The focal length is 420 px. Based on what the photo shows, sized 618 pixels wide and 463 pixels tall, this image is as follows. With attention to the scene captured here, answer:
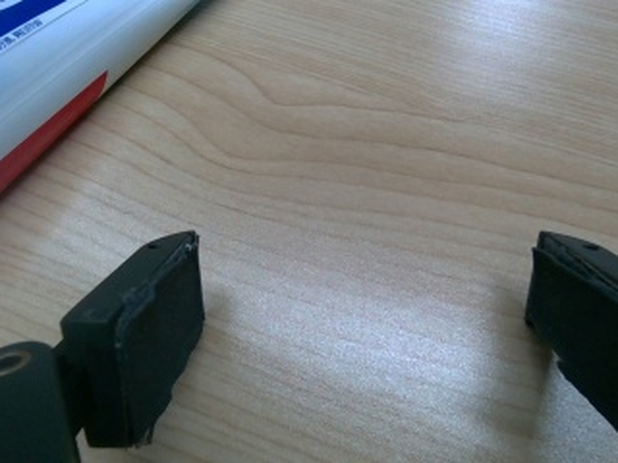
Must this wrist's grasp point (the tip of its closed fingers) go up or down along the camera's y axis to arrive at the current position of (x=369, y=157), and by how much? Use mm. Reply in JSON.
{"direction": "up", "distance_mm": 29}

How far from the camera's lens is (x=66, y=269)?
11.3 centimetres

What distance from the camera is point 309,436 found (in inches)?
3.60

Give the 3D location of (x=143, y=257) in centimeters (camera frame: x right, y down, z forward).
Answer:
(-3.0, 0.5, 7.7)

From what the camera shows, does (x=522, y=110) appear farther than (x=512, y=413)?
Yes

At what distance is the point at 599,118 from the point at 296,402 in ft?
0.416

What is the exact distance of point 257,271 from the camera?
0.111 m

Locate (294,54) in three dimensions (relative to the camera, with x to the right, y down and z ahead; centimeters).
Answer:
(-0.5, -6.3, 14.9)

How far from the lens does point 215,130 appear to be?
13.4cm

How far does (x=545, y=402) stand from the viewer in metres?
0.092

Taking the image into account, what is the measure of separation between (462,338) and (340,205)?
48mm

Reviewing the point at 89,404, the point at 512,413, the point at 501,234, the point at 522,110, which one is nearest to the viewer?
the point at 89,404

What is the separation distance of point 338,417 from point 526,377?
4.4 centimetres

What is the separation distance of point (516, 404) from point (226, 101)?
0.120 metres

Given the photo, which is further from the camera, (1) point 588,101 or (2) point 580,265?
(1) point 588,101

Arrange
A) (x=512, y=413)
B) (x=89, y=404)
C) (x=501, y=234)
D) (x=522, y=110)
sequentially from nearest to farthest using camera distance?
1. (x=89, y=404)
2. (x=512, y=413)
3. (x=501, y=234)
4. (x=522, y=110)

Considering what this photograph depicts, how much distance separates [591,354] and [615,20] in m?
0.147

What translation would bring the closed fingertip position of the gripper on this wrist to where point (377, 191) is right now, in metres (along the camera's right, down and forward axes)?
(0.006, -0.018, 0.009)

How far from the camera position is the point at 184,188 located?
124 mm

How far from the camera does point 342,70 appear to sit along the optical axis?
0.145 metres

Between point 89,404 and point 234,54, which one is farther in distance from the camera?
point 234,54

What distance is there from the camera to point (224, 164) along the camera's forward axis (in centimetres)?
12.7

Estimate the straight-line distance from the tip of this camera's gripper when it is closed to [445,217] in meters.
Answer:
0.027

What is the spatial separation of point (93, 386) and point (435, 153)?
0.346 ft

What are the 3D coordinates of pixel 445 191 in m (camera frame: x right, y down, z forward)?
(0.039, -0.011, 0.119)

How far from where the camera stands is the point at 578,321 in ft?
0.235

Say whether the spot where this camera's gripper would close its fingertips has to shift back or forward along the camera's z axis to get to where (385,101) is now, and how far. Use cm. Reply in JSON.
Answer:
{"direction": "forward", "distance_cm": 2.5}
